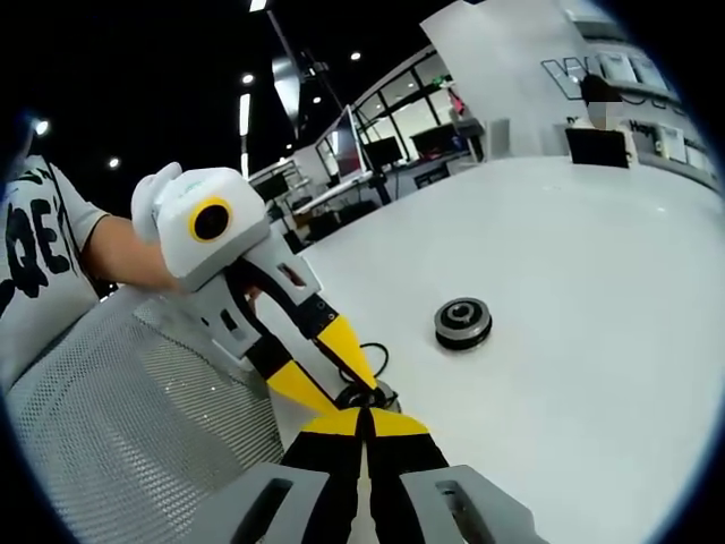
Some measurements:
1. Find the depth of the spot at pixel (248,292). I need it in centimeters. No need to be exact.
Looks like 19 centimetres.
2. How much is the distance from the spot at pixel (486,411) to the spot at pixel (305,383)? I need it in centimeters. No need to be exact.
11 centimetres
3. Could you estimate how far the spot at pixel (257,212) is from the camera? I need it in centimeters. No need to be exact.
I'd say 14 centimetres.
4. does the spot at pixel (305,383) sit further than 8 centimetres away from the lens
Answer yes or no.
Yes
